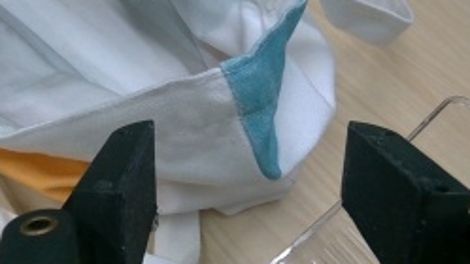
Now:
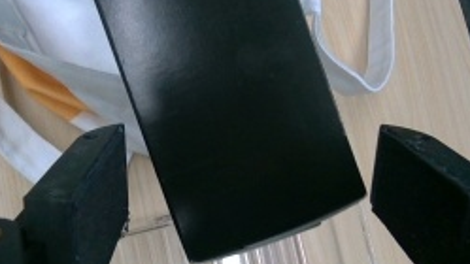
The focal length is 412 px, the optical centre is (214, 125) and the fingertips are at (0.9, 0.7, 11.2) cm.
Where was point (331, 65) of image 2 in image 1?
[353, 6]
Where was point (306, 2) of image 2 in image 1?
out of view
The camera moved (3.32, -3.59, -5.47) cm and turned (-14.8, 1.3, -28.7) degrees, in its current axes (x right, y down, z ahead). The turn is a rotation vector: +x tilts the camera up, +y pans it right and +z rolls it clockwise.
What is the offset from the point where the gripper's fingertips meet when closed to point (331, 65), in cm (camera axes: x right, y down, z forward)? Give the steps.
Same point in image 1: (353, 6)
Lens distortion: small
With the camera's turn undone = (353, 6) rotated by (14.8, -1.3, 28.7) degrees = (425, -24)
Shift in x = 425 − 331 = 94 px
Pixels from centre = 425 − 214 = 211 px
Depth = (focal length × move right − pixels from centre × move ahead) ÷ shift = (412 × 3.32 − 211 × (-5.47)) ÷ 94 = (1367.84 − (-1154.17)) ÷ 94 = 2522.01 ÷ 94 = 26.8 cm
Right of the camera = (x − centre x) × depth ÷ focal length = (331 − 214) × 26.8 ÷ 412 = 7.6 cm
Down from the camera = (y − centre y) × depth ÷ focal length = (65 − 125) × 26.8 ÷ 412 = -3.9 cm
From the fingertips = (right, down, depth) − fingertips = (7.6, -3.9, 26.8) − (0.9, 0.7, 11.2) = (6.7, -4.6, 15.6) cm
Between the fingers? no
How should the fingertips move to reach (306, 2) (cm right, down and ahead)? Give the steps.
Same point in image 1: out of view, so can't triangulate
Depth by eye ≈ 24.5 cm
Right of the camera = (x − centre x) × depth ÷ focal length = (306 − 214) × 24.5 ÷ 412 = 5.5 cm
Down from the camera = (y − centre y) × depth ÷ focal length = (2 − 125) × 24.5 ÷ 412 = -7.3 cm
From the fingertips = (right, down, depth) − fingertips = (5.5, -7.3, 24.5) − (0.9, 0.7, 11.2) = (4.6, -8.0, 13.3) cm
Between the fingers? no
